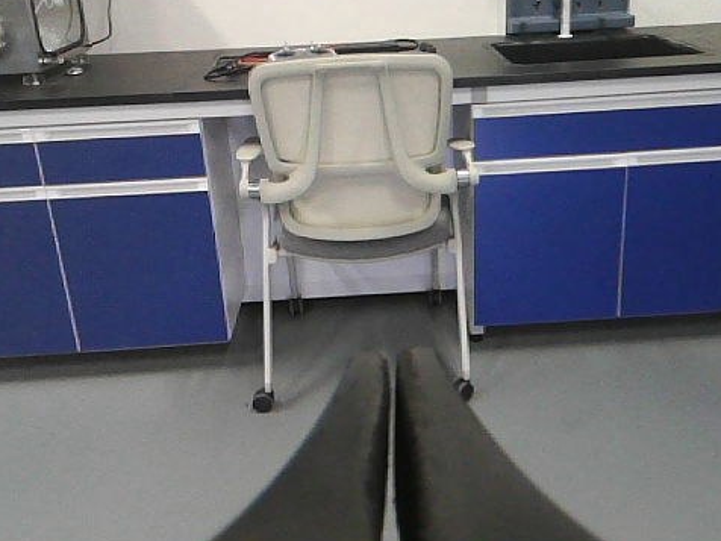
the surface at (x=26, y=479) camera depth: 168 centimetres.
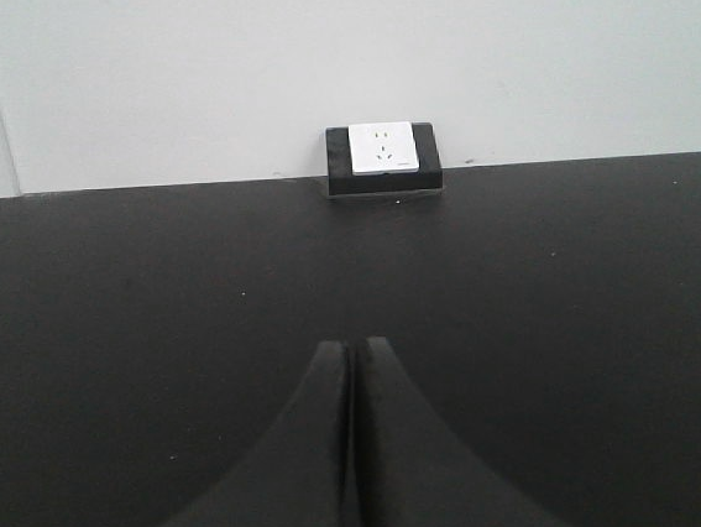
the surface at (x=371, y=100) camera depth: 81 centimetres.
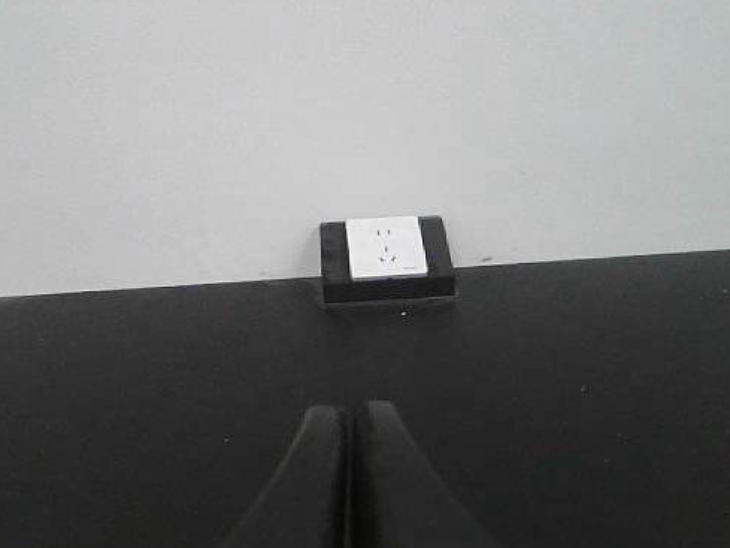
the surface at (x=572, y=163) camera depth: 87 centimetres.
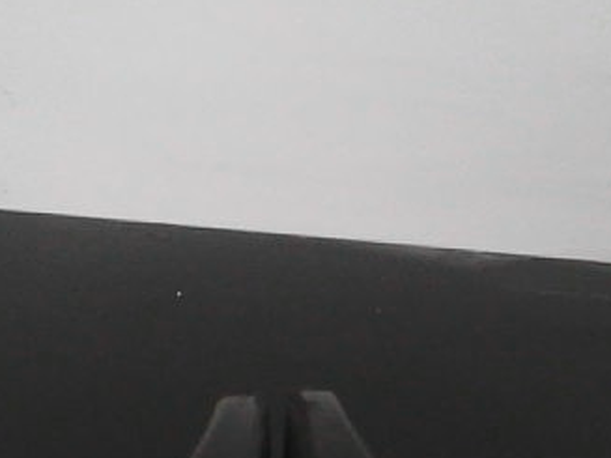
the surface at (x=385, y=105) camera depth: 79 centimetres.
